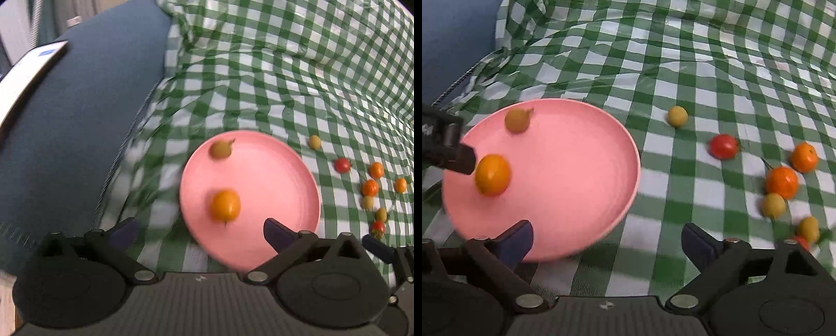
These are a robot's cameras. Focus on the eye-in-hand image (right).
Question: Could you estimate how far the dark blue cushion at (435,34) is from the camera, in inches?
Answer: 9.8 in

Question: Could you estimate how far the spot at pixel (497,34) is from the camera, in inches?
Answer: 14.1 in

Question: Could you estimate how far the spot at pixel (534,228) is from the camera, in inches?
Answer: 8.8 in

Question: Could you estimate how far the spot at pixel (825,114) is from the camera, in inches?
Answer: 15.3 in

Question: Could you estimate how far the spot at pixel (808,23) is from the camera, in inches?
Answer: 17.4 in

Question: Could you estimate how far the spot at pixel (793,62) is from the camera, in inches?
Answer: 18.9 in

